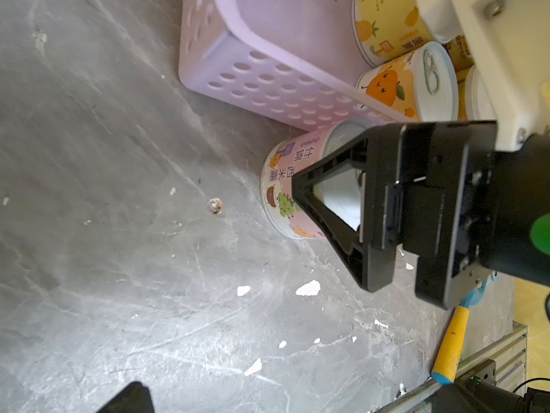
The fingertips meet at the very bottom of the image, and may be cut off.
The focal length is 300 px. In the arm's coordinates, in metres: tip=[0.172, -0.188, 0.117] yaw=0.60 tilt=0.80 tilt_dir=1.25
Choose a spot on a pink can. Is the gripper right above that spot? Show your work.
Pink can: pixel (283, 185)
Spot straight below the gripper: (169, 314)
Gap right in the picture ≈ 0.065 m
Gap up in the picture ≈ 0.075 m
Picture right, in the arm's axes = (cos(yaw), sin(yaw)) = (cos(0.60), sin(0.60)) = (0.825, 0.565)
Picture up, in the arm's axes = (-sin(yaw), cos(yaw)) = (-0.565, 0.825)
Move = gap right * picture right + gap up * picture up = 0.065 * (0.825, 0.565) + 0.075 * (-0.565, 0.825) = (0.011, 0.099) m
Goal = tip + move = (0.172, -0.188) + (0.011, 0.099) = (0.183, -0.089) m
Length of the move = sqrt(0.011^2 + 0.099^2) = 0.100 m
Lined up (within 0.02 m)? 0.100 >= 0.02, so no
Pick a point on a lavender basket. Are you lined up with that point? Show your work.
Lavender basket: pixel (252, 91)
Spot straight below the gripper: (169, 314)
Gap right in the picture ≈ 0.035 m
Gap up in the picture ≈ 0.122 m
Picture right, in the arm's axes = (cos(yaw), sin(yaw)) = (cos(0.60), sin(0.60)) = (0.825, 0.565)
Picture up, in the arm's axes = (-sin(yaw), cos(yaw)) = (-0.565, 0.825)
Move = gap right * picture right + gap up * picture up = 0.035 * (0.825, 0.565) + 0.122 * (-0.565, 0.825) = (-0.040, 0.120) m
Goal = tip + move = (0.172, -0.188) + (-0.040, 0.120) = (0.132, -0.068) m
Length of the move = sqrt((-0.040)^2 + 0.120^2) = 0.126 m
Lined up (within 0.02 m)? 0.126 >= 0.02, so no
